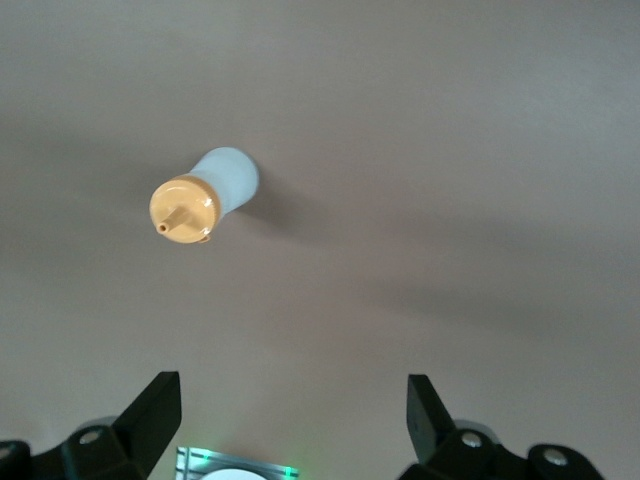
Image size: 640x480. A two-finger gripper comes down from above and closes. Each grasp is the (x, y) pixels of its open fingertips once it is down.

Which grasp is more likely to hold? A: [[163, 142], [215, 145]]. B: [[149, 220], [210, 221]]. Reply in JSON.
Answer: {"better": "B", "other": "misses"}

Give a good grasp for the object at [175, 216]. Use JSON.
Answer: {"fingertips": [[143, 200], [212, 233]]}

